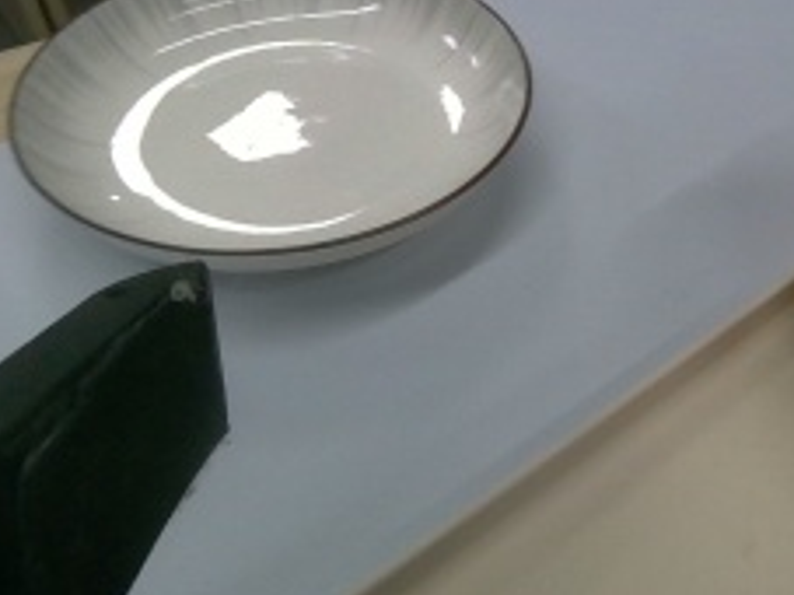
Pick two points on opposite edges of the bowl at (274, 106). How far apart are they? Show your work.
True size ≈ 17.2 cm
Edge pixels: (12, 113), (526, 113)
Size in pixels = 526 - 12 = 514 px
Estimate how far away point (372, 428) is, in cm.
21.1
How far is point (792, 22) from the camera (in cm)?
37.9
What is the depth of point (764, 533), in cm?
19.4
